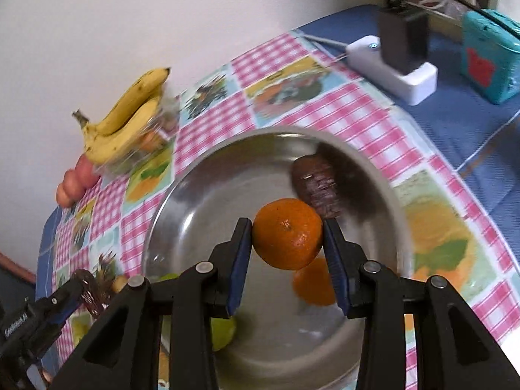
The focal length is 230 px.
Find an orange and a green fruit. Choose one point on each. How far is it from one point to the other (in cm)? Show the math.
Orange: at (286, 228), depth: about 11.0 cm
Green fruit: at (222, 327), depth: about 13.4 cm
Offset in the image plane: about 10.0 cm
Depth offset = 13.4 - 11.0 = 2.4 cm
Straight-line distance = sqrt(offset in the image plane^2 + depth offset^2) = sqrt(10.0^2 + 2.4^2) = 10.3 cm
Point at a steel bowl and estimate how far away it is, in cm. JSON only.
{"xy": [289, 346], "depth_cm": 13.5}
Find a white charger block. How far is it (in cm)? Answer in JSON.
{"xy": [364, 57], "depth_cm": 24.0}
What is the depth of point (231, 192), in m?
0.230
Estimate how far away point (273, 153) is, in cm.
21.6
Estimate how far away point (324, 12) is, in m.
0.398
